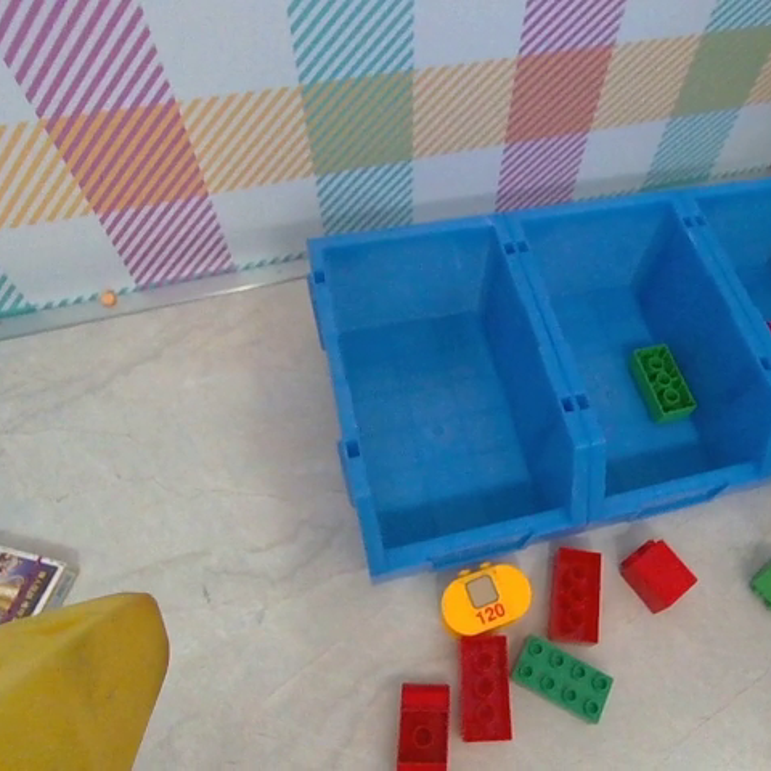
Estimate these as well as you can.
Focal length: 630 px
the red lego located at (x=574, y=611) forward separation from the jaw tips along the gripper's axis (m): 0.261
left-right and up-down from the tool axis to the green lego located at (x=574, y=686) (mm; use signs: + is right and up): [+67, -294]
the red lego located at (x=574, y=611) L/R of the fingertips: right
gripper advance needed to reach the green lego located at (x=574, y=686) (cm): 22.4
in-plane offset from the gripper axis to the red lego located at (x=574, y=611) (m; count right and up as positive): [+0.070, -0.264]
